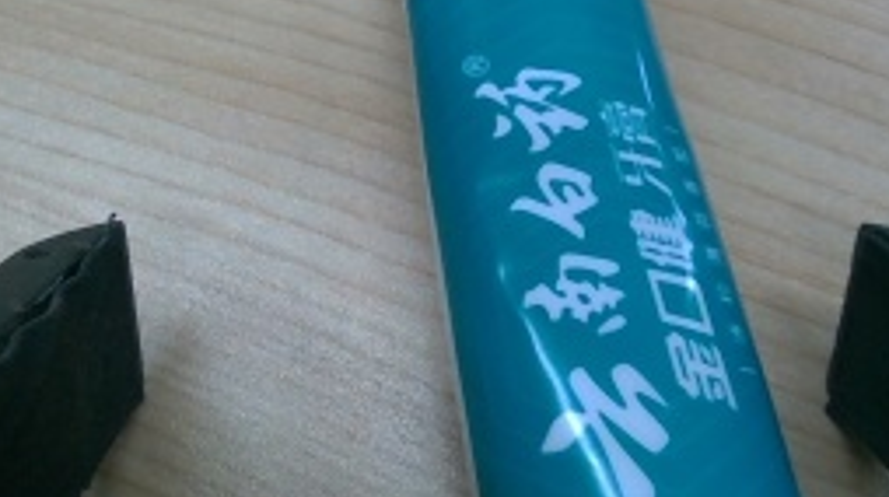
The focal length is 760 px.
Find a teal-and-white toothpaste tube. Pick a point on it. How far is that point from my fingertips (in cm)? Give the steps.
Where the fingertips would meet: at (478, 264), depth: about 11.2 cm
Teal-and-white toothpaste tube: at (554, 243), depth: about 8.2 cm
Forward = object depth - fingertip depth = 8.2 - 11.2 = -3.0 cm
Right of the fingertips: about 0.6 cm
Down from the fingertips: about -0.4 cm
Straight-line distance = sqrt(forward^2 + right^2 + down^2) = sqrt((-3.0)^2 + 0.6^2 + (-0.4)^2) = 3.1 cm
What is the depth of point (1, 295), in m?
0.07
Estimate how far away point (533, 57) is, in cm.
9.6
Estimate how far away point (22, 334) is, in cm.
6.4
